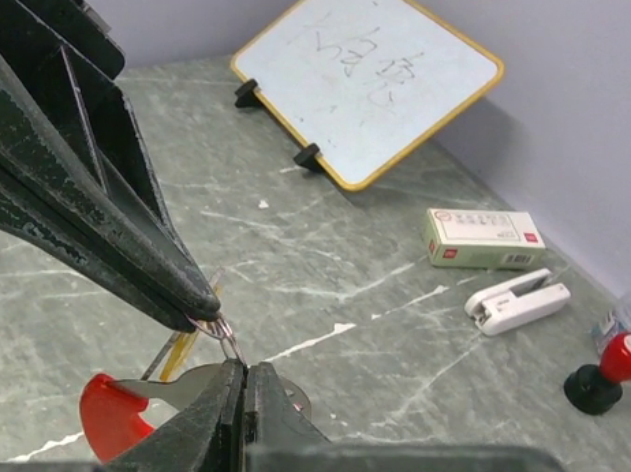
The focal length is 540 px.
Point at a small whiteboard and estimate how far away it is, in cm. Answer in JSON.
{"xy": [358, 70], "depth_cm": 63.4}
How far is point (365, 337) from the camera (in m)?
0.486
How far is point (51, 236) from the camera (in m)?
0.117
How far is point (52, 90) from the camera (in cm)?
13.7
